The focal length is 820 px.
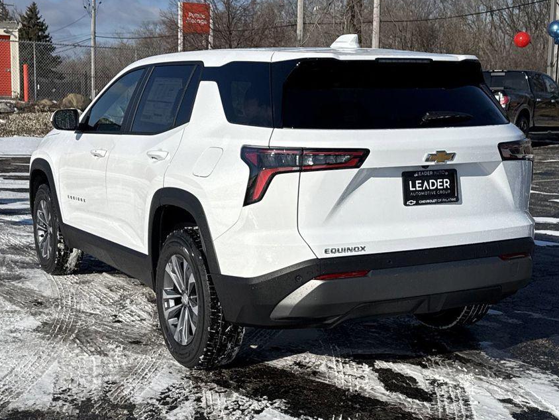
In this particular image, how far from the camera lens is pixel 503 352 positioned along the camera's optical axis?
5194 mm

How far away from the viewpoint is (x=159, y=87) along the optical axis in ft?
17.9

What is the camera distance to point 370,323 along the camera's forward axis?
19.1 ft

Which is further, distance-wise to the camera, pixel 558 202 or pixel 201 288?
pixel 558 202

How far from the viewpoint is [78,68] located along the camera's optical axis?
58.9 m

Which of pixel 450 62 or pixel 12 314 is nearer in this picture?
pixel 450 62

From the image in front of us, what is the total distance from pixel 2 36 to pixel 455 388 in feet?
141

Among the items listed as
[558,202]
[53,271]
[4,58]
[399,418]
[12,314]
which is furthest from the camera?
[4,58]

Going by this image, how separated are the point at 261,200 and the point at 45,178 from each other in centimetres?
378

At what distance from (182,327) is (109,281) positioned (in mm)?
2379

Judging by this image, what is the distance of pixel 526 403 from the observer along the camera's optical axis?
14.1 ft

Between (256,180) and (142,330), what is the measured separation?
1968mm

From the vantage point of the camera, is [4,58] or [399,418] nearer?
[399,418]

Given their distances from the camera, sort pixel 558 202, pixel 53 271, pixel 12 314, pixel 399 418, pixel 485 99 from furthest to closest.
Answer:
pixel 558 202 > pixel 53 271 > pixel 12 314 > pixel 485 99 > pixel 399 418

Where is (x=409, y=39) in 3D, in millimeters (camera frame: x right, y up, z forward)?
(8467, 11073, 53331)

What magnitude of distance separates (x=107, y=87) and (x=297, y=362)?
8.85ft

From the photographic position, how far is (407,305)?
4336 millimetres

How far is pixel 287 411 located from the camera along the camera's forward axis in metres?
4.19

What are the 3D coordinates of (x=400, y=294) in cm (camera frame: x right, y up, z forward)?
(63, -44, 426)

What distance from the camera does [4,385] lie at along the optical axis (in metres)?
4.52

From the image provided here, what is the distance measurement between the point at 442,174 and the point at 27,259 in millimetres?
4836

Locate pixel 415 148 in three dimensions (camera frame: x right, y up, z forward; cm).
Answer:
(71, 32, 425)

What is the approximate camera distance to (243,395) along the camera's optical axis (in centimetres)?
441
